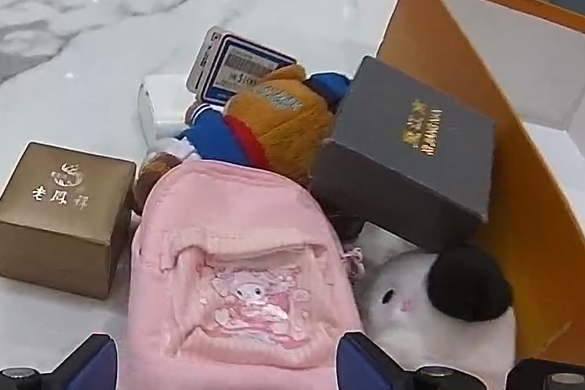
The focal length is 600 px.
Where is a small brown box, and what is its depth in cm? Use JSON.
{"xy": [59, 219], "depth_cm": 25.9}
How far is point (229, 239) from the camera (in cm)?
21.7
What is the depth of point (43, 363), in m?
0.255
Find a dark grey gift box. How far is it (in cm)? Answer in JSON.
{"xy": [408, 154], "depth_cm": 23.4}
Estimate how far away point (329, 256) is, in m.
0.227
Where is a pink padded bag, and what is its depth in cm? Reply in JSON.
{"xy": [242, 306], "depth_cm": 21.0}
